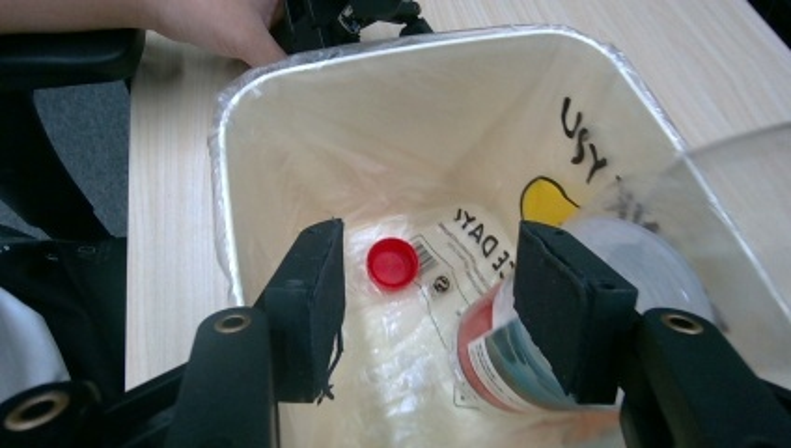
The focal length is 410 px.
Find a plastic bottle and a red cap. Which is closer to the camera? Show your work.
Plastic bottle: at (504, 359), depth ≈ 15.4 cm
Red cap: at (392, 262), depth ≈ 25.8 cm
Compare the depths: 15.4 < 25.8
Answer: plastic bottle
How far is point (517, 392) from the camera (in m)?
0.157
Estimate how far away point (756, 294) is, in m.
0.127
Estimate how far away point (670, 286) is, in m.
0.139
